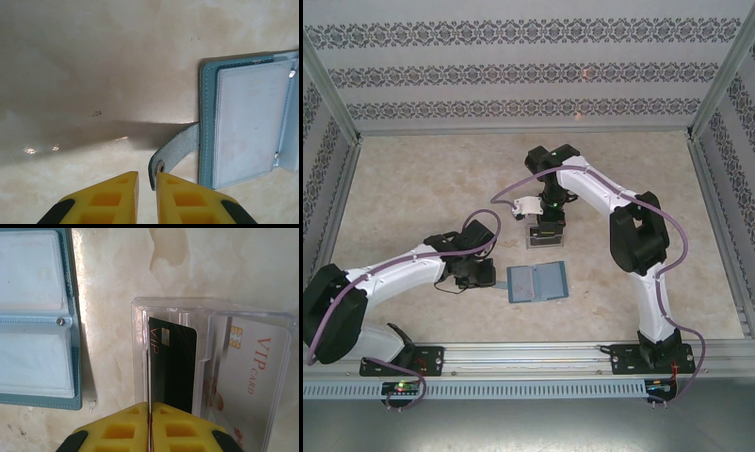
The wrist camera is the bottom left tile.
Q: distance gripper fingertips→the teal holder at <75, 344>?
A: 0.097 m
